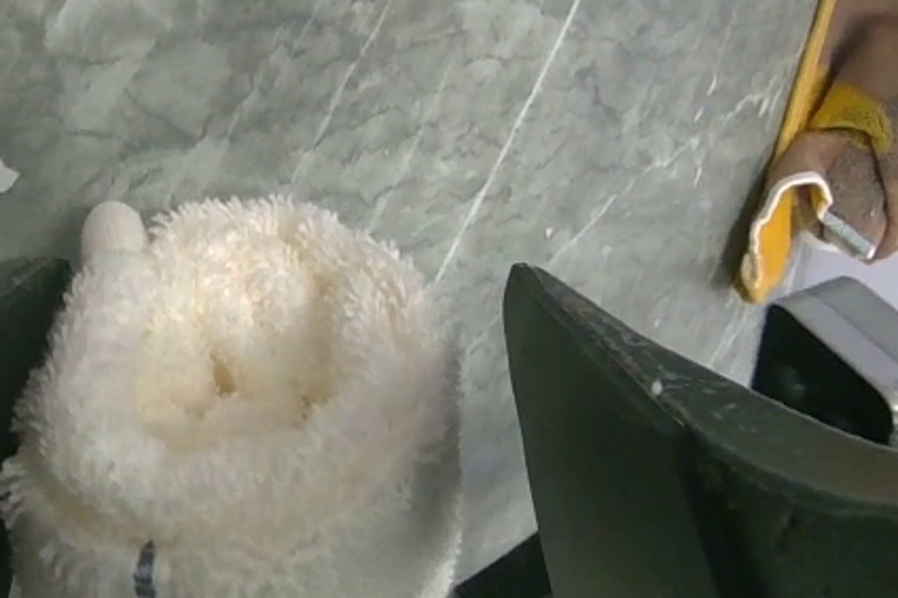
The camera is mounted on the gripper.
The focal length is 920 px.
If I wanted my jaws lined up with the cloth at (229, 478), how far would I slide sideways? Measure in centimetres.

0.5 cm to the left

